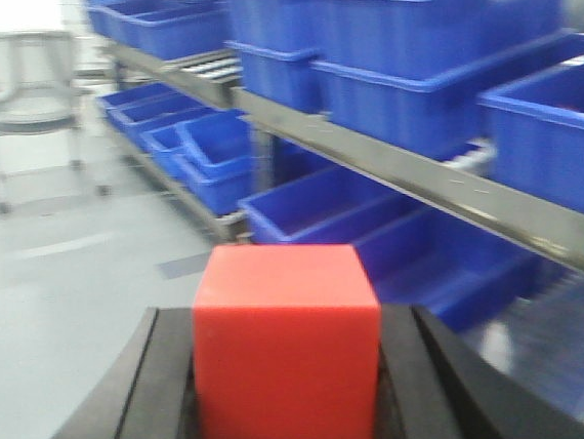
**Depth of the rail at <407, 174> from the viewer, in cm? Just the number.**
108.3

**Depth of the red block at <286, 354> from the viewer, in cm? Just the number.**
9.4

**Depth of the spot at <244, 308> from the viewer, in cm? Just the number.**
9.0

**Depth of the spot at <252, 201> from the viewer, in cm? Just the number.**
176.4

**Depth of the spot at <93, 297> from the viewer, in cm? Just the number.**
186.3

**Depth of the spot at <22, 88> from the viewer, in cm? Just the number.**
233.2

